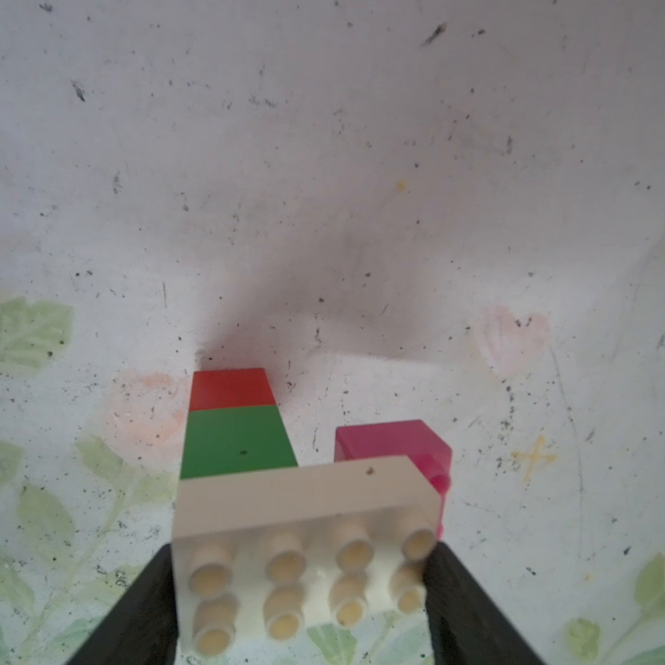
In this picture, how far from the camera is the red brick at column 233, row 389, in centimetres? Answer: Roughly 15.5 cm from the viewpoint.
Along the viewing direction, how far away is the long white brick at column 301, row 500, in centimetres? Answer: It's about 8.8 cm away.
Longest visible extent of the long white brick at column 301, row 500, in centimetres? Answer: 5.9 cm end to end.
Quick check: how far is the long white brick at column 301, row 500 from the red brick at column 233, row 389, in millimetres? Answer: Somewhere around 75 mm.
